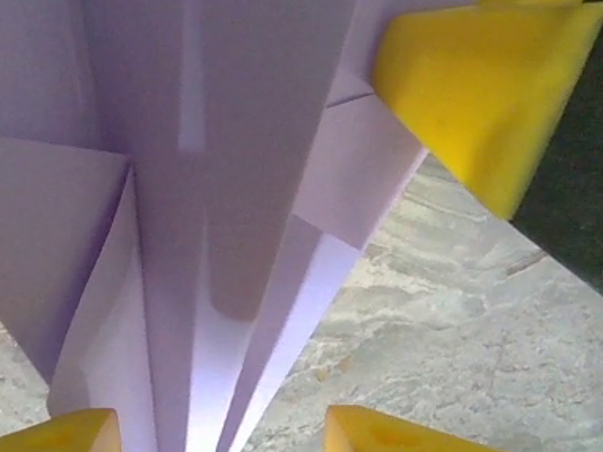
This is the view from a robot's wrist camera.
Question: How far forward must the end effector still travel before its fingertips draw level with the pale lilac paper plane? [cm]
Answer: 2.5

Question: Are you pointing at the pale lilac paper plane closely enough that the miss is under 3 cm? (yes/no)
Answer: no

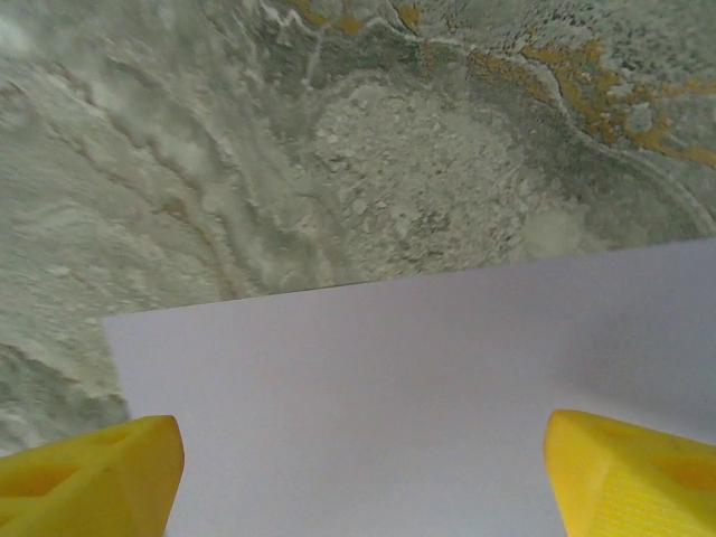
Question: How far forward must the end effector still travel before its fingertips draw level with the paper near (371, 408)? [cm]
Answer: 3.0

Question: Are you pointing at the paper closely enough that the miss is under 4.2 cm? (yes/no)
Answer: yes

